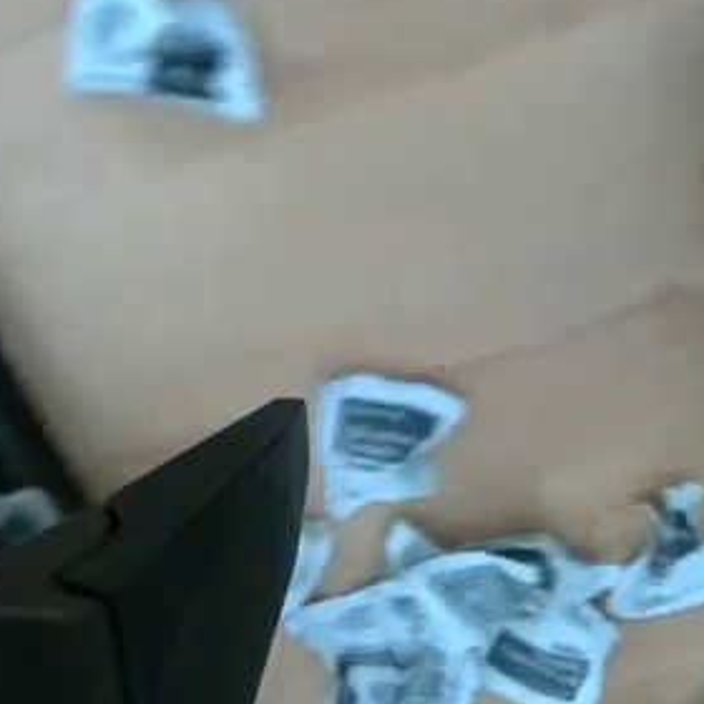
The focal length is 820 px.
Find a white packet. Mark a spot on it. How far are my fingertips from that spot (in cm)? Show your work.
Where the fingertips would meet: pixel (527, 425), depth ≈ 11.0 cm
White packet: pixel (385, 421), depth ≈ 25.9 cm
Ahead = object depth - fingertip depth = 25.9 - 11.0 = 14.9 cm
Right of the fingertips ≈ -3.1 cm
Down from the fingertips ≈ 2.5 cm
Total distance = √(ahead² + right² + down²) = √(14.9² + (-3.1)² + 2.5²) = 15.4 cm
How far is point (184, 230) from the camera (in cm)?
23.9
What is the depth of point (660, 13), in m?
0.228
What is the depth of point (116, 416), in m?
0.258
